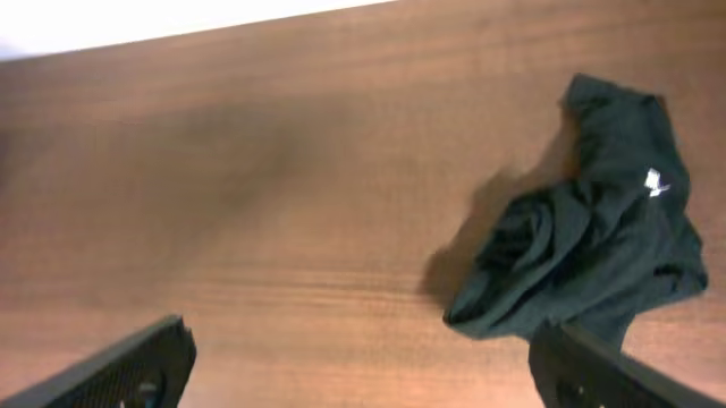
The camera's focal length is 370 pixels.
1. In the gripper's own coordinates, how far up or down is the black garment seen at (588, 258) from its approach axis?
down by 102 millimetres
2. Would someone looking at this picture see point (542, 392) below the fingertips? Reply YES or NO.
YES
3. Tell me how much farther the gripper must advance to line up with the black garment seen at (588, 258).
approx. 194 millimetres
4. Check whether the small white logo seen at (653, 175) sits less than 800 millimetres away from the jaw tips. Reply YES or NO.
YES
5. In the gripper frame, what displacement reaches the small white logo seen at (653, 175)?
right by 259 millimetres, down by 41 millimetres, forward by 235 millimetres
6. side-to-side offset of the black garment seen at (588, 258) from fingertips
right by 194 millimetres
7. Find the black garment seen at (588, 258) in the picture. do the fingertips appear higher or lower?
lower
